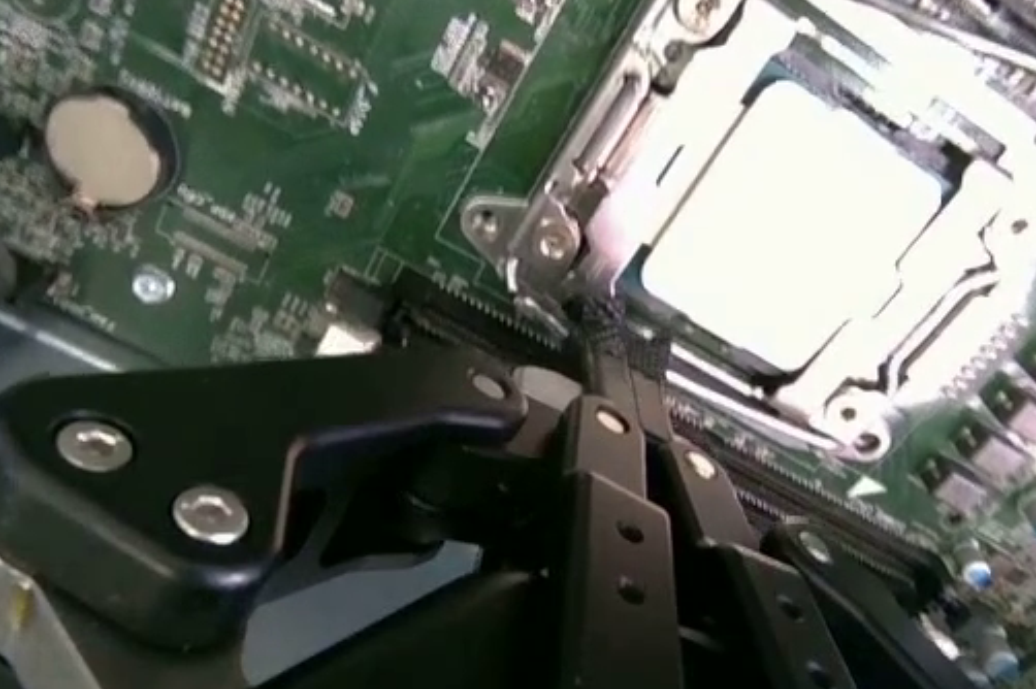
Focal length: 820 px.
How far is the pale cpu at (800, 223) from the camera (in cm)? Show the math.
True size ≈ 4.4 cm
Edges: (719, 336), (870, 127)
Apparent size = sqrt((870 - 719)^2 + (336 - 127)^2) = 258 px
Depth = focal length * true size / apparent size = 820 * 4.4 / 258 = 14.0 cm
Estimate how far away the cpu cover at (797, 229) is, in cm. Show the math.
True size ≈ 4.4 cm
Edges: (721, 337), (870, 128)
Apparent size = sqrt((870 - 721)^2 + (337 - 128)^2) = 257 px
Depth = focal length * true size / apparent size = 820 * 4.4 / 257 = 14.0 cm
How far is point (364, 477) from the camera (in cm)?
10.0
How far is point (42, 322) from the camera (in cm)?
16.6
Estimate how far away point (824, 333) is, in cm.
15.7
